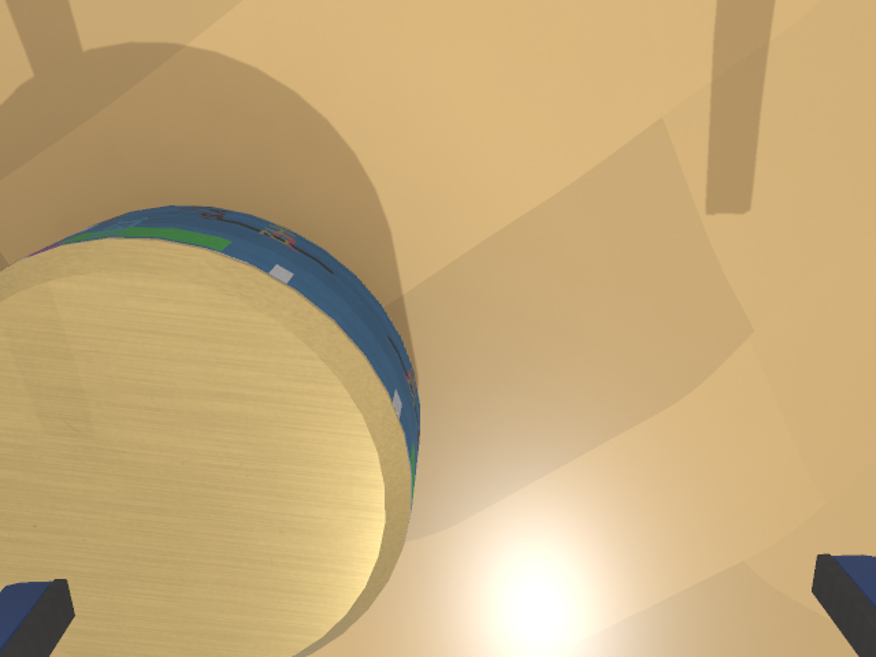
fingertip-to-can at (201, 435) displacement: left 0.038 m / up 0.014 m / forward 0.019 m
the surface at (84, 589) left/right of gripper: left
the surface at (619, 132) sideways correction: right 0.032 m
